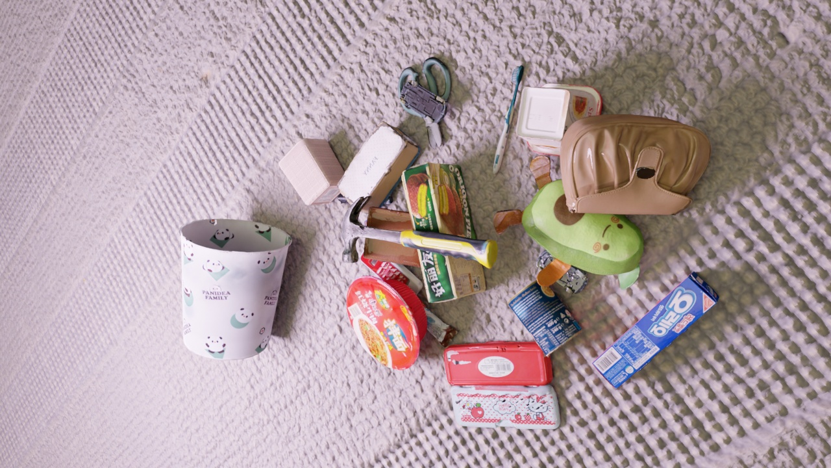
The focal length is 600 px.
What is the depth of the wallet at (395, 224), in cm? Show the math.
Edges: (391, 209), (391, 262)
Physical size across the view: about 9.9 cm
Size in pixels = 262 - 209 = 53 px
Depth = focal length * physical size / size in pixels = 600 * 9.9 / 53 = 112.1 cm
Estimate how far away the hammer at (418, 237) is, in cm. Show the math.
Edges: (345, 236), (496, 242)
Physical size across the view: about 25.6 cm
Size in pixels = sqrt((496 - 345)^2 + (242 - 236)^2) = 151 px
Depth = focal length * physical size / size in pixels = 600 * 25.6 / 151 = 101.7 cm
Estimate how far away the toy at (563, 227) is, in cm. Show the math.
Edges: (533, 158), (630, 286)
Physical size across the view: about 25.4 cm
Size in pixels = sqrt((630 - 533)^2 + (286 - 158)^2) = 161 px
Depth = focal length * physical size / size in pixels = 600 * 25.4 / 161 = 94.7 cm
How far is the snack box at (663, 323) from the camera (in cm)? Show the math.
Edges: (604, 377), (708, 283)
Physical size across the view: about 21.4 cm
Size in pixels = sqrt((708 - 604)^2 + (377 - 283)^2) = 140 px
Depth = focal length * physical size / size in pixels = 600 * 21.4 / 140 = 91.7 cm
